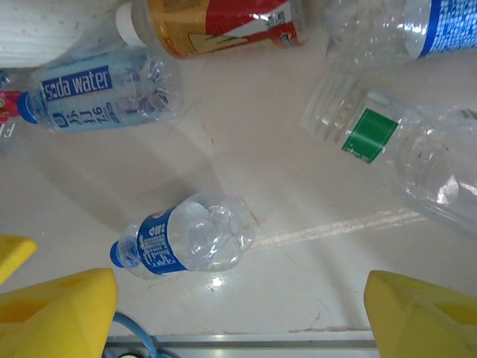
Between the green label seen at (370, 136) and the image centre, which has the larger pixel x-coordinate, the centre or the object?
the object
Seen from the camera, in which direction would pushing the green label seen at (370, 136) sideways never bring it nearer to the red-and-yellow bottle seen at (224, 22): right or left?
right
